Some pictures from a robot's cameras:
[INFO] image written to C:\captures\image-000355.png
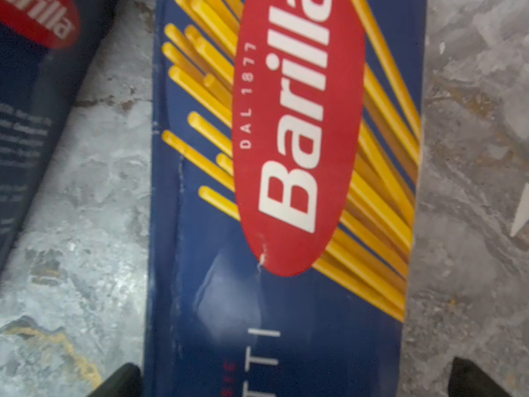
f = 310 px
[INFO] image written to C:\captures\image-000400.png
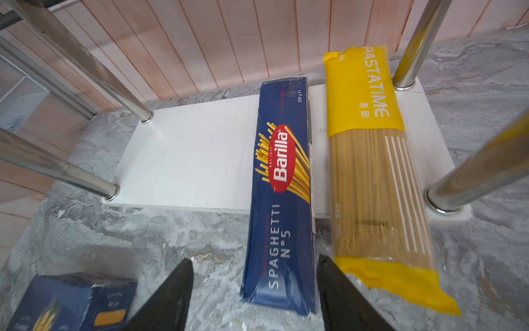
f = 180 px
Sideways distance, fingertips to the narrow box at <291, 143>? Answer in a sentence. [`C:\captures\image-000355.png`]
Measured sideways from the fingers, the position of the narrow box at <291, 143> is 0.2 centimeters left.

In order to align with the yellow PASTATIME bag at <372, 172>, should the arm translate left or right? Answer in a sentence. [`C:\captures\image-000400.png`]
Relative to the end effector, the yellow PASTATIME bag at <372, 172> falls on the right.

